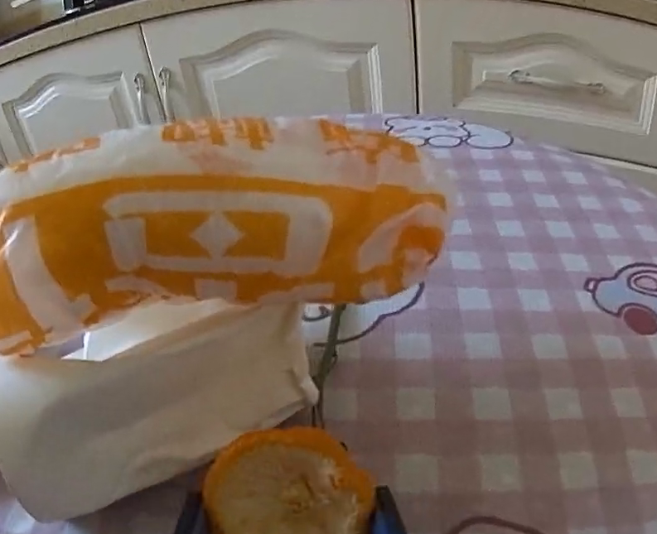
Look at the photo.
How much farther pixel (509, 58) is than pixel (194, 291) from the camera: 53.3 centimetres.
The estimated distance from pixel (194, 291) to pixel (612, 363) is 13.9 centimetres.
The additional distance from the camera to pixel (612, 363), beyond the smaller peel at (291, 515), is 4.8 centimetres.
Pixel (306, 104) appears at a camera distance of 75.5 centimetres.
